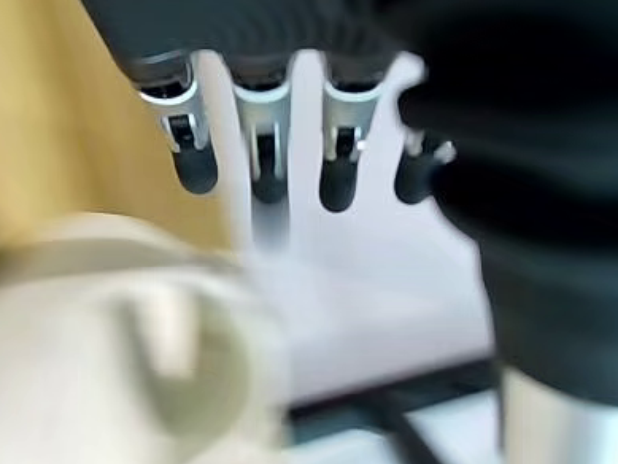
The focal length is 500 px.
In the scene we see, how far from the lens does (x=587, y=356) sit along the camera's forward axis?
7.2 cm

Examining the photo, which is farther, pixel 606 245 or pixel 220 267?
pixel 220 267

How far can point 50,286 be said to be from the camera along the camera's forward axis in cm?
19.3

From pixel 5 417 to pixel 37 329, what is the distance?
30 mm

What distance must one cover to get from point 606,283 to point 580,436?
3.4 centimetres

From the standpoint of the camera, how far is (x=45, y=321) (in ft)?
0.591

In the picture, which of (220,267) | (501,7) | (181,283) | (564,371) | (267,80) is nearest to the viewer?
(501,7)

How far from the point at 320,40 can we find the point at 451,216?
36 millimetres

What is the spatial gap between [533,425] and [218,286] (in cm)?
14.1

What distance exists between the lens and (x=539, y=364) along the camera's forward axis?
0.080 meters

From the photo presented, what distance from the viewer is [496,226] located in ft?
0.213

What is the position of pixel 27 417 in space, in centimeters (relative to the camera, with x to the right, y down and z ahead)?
(-9.1, 6.1, 16.4)

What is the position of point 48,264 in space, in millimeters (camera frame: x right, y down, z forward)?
(-103, 14, 206)

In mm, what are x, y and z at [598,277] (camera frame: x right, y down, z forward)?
(38, 6, 62)

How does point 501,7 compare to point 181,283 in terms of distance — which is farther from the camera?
point 181,283

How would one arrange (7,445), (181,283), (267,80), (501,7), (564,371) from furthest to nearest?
(181,283)
(7,445)
(267,80)
(564,371)
(501,7)

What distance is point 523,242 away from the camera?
62 mm

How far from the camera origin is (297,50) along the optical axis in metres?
0.088

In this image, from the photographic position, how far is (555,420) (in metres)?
0.083

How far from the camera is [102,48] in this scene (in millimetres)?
273

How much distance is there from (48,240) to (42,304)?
45 mm

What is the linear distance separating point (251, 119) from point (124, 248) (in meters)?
0.091
